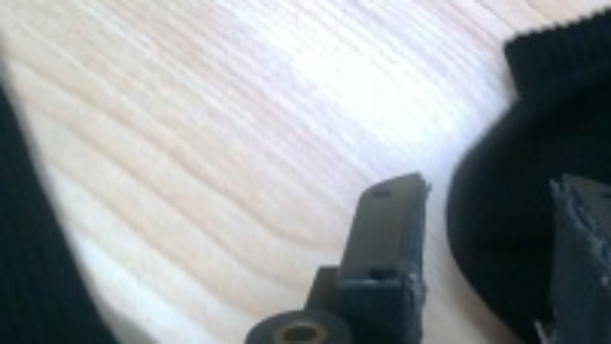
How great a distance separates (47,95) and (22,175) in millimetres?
23

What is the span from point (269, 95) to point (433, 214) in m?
0.052

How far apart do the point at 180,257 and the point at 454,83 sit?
7.7 cm

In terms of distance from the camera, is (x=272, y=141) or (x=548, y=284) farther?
(x=272, y=141)

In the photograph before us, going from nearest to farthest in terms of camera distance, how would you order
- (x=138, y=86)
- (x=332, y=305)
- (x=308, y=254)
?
(x=332, y=305)
(x=308, y=254)
(x=138, y=86)

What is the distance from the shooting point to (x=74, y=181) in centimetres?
17.1

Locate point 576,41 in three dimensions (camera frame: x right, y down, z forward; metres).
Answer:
(0.066, -0.032, 0.156)

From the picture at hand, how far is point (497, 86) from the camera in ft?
0.522

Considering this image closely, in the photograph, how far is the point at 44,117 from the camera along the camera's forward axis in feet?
0.592

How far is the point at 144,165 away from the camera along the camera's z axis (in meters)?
0.169

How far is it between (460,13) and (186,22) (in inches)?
2.83

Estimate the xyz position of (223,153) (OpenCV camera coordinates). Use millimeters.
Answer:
(-19, -4, 166)

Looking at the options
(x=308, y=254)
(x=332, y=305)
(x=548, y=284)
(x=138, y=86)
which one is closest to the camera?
(x=332, y=305)

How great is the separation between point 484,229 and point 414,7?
6.8 centimetres

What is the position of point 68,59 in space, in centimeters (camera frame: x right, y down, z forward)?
(-6.0, -2.9, 18.6)

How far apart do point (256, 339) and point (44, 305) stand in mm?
99

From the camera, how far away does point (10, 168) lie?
0.567 feet

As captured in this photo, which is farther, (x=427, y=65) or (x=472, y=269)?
(x=427, y=65)

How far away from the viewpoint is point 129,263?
0.160 m

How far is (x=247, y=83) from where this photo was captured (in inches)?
6.81

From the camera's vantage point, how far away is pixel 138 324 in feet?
0.504

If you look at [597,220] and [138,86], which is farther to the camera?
[138,86]

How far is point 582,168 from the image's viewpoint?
136mm
